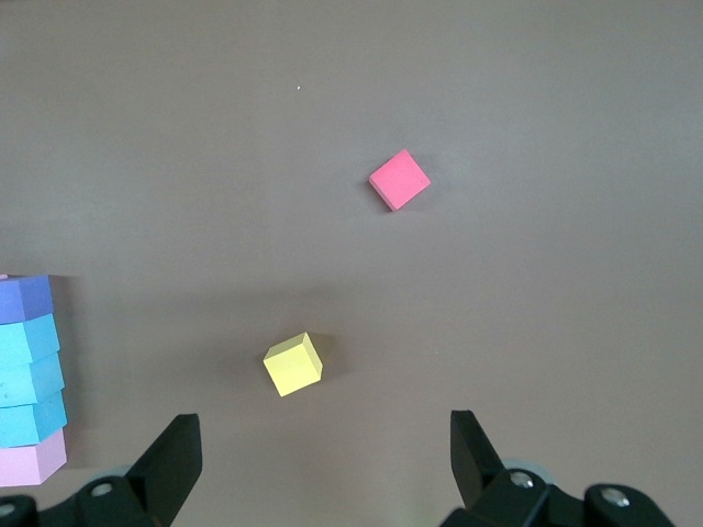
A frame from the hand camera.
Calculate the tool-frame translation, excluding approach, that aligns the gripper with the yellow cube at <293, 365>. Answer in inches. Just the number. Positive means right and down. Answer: -2.8, 5.1
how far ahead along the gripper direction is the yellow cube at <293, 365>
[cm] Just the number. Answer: 42.3
